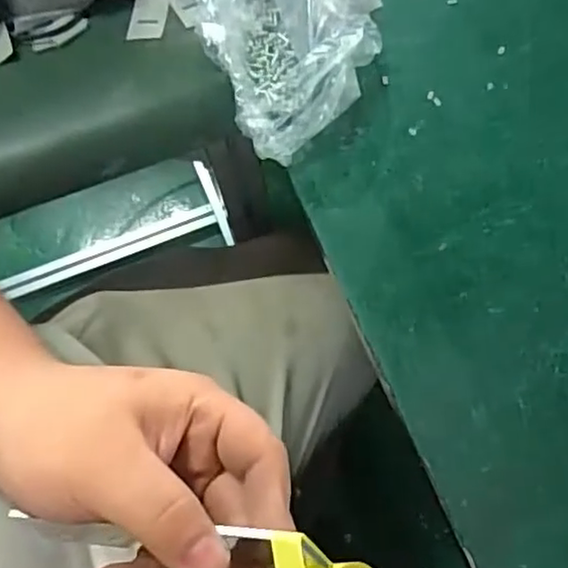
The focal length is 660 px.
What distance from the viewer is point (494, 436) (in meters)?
0.33

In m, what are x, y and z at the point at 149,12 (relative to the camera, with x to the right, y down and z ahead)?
(-0.094, -0.192, 0.471)

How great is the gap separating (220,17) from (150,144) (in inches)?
3.69

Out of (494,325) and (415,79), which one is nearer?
(494,325)

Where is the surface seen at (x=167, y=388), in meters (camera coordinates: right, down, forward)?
(-0.044, 0.040, 0.252)

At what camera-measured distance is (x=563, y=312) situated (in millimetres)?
357

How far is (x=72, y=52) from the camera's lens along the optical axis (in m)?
0.47

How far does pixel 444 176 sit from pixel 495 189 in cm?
3.2

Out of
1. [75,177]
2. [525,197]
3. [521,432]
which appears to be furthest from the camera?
[75,177]

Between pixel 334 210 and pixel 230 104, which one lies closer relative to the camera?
pixel 334 210

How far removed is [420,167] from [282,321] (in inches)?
7.42

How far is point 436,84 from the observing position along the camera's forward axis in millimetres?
436

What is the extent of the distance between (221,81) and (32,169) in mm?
137

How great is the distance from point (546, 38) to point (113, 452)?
39.0 centimetres

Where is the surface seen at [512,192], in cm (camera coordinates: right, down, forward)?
(13.9, -5.5, 39.7)

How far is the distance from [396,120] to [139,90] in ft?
0.57

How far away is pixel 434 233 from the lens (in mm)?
388

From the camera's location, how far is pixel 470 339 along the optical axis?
13.97 inches

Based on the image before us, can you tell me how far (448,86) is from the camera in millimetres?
435

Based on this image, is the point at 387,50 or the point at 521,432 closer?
the point at 521,432

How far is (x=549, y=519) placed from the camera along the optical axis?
31.0 cm

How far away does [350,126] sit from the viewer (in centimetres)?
42.4

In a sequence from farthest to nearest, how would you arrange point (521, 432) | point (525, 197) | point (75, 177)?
point (75, 177), point (525, 197), point (521, 432)
